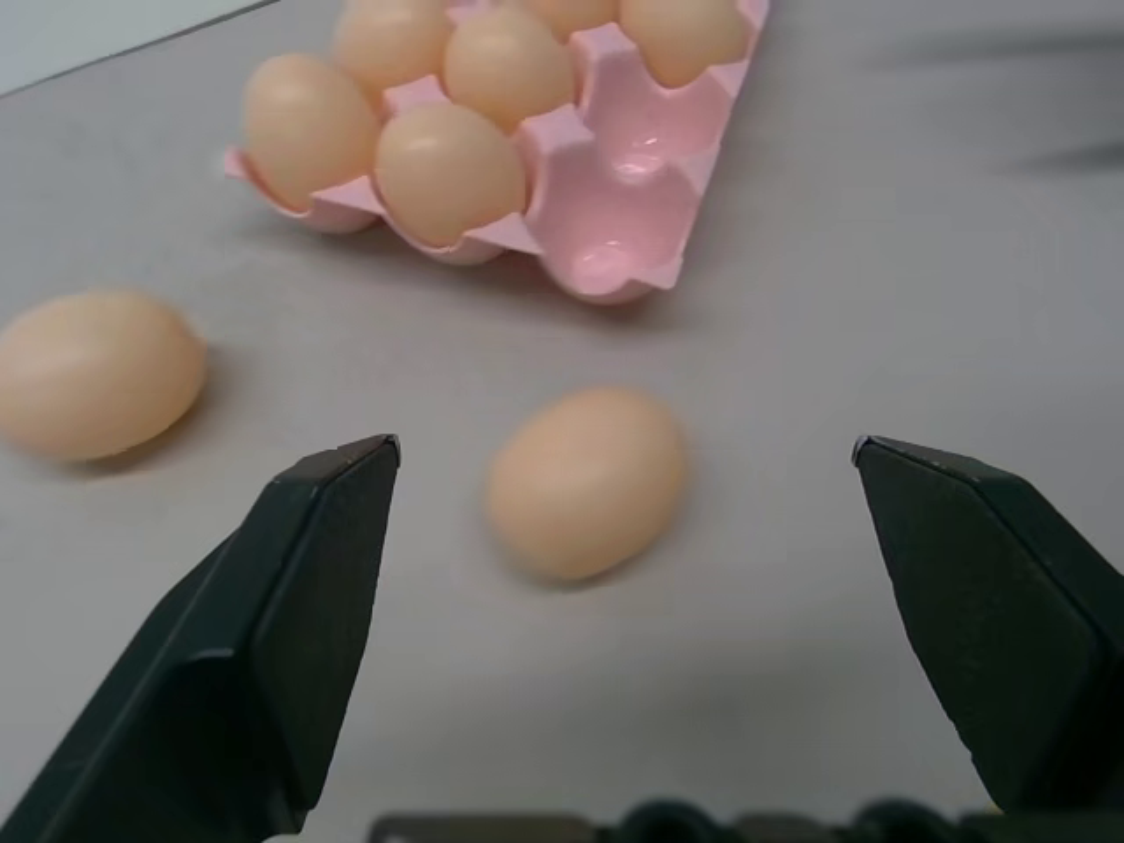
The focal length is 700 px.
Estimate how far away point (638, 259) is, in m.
0.205
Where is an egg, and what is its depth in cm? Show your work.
Position in the image: (102, 369)
Endpoints: (102, 292), (102, 457)
Apparent span = 457 - 292 = 165 px
Physical span: about 3.9 cm
Depth = focal length * physical span / apparent span = 700 * 3.9 / 165 = 16.5 cm
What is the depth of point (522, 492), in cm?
13.8
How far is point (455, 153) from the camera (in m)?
0.178
